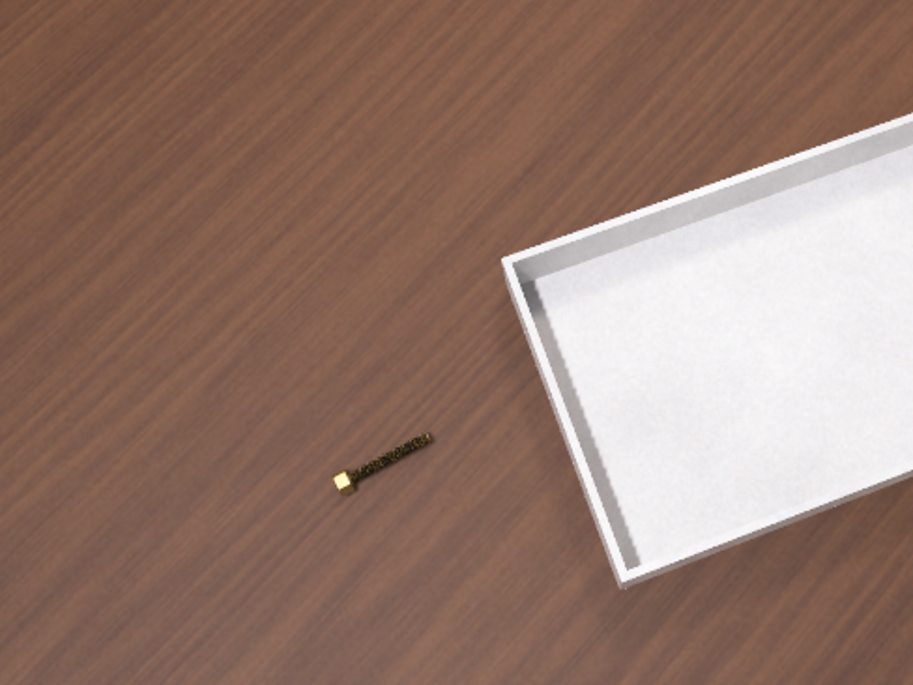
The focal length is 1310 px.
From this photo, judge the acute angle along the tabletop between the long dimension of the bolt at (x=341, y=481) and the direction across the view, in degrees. 27°
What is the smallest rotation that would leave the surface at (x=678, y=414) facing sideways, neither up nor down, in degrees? 90°
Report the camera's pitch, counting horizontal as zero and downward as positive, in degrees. 74°
